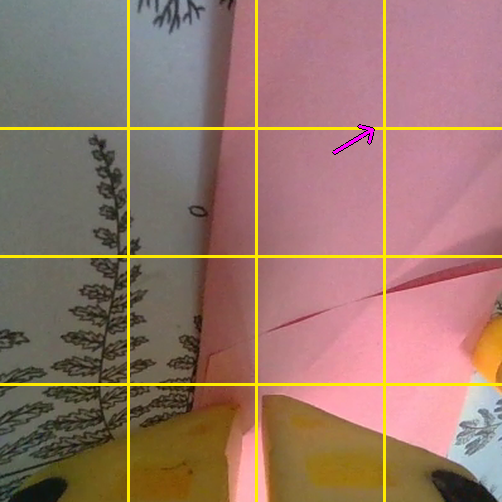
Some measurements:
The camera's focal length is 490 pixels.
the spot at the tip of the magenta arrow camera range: 86 millimetres
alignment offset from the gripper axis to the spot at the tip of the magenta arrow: 22 millimetres right, 52 millimetres up
